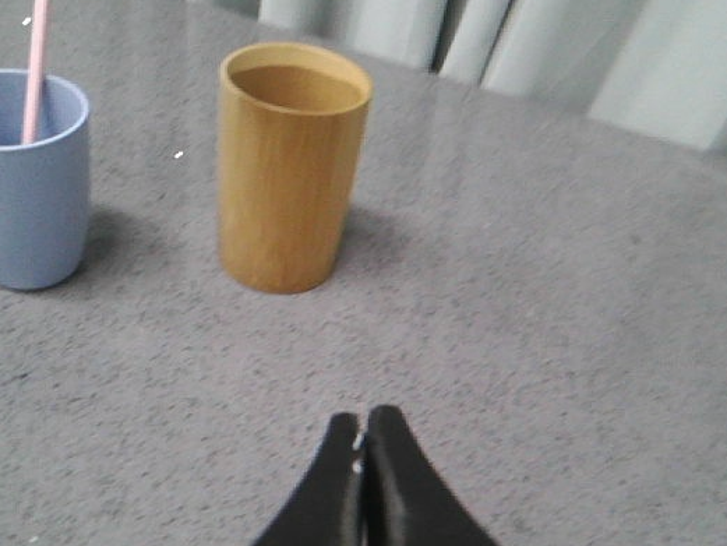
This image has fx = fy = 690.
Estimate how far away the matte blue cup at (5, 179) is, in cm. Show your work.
True size ≈ 11.7 cm
Edge pixels: (5, 70), (5, 285)
Size in the image = 285 − 70 = 215 px
Distance from the camera = focal length × true size / size in the image = 690 × 11.7 / 215 = 37.5 cm
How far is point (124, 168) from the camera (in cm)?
50.1
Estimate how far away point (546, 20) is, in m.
0.649
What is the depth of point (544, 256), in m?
0.512
